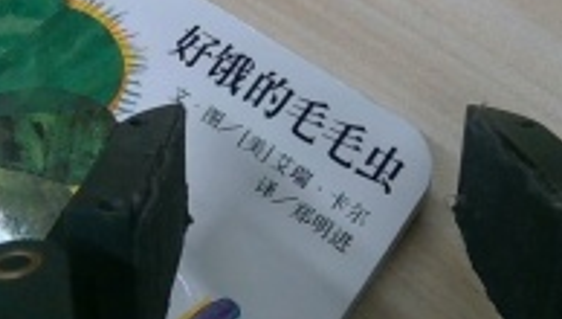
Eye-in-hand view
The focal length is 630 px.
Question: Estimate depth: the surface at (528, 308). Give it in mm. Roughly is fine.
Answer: 79 mm.

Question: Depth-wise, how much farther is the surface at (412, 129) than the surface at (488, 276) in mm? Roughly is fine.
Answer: 38 mm.

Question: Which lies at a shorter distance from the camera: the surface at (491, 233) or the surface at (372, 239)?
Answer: The surface at (491, 233).

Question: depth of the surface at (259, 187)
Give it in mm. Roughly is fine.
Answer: 130 mm.

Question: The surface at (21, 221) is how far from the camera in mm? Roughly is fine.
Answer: 135 mm.

